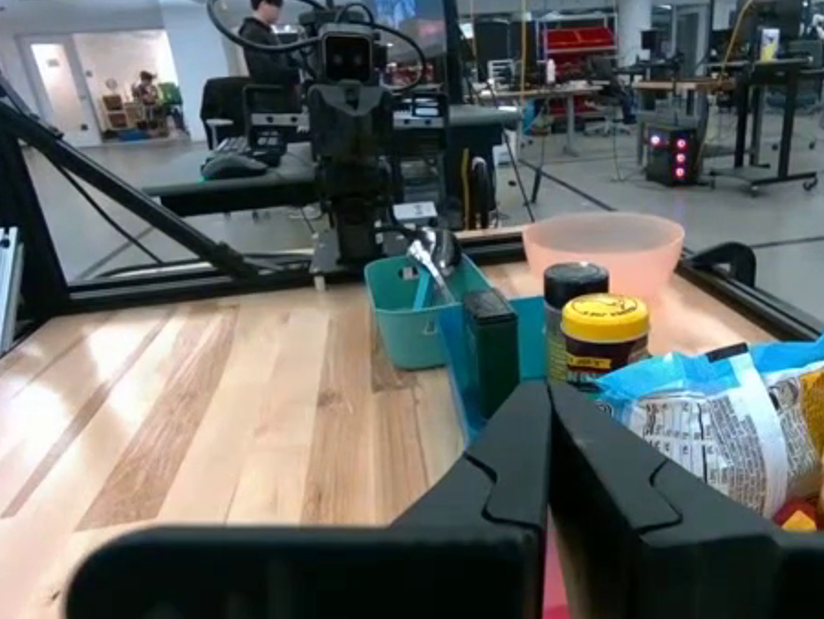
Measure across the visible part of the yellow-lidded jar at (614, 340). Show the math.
Actual span ≈ 4.4 cm
Endpoints: (566, 340), (647, 340)
Span in pixels = 647 - 566 = 81 px
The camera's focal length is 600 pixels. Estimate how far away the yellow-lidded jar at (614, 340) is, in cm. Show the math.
Distance = focal length · actual span / span in pixels = 600 · 4.4 / 81 = 32.6 cm
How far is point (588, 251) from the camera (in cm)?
69.5
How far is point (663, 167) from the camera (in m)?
5.05
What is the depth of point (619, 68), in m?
4.95
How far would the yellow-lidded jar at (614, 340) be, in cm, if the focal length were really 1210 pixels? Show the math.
Distance = focal length · actual span / span in pixels = 1210 · 4.4 / 81 = 65.7 cm
